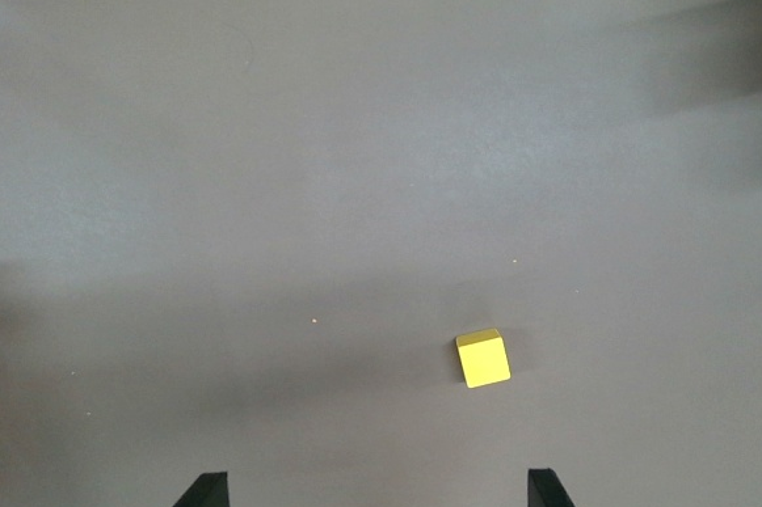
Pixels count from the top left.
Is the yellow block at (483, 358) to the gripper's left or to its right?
right

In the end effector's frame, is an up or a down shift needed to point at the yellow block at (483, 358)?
down

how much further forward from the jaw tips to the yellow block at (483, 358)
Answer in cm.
38.9 centimeters

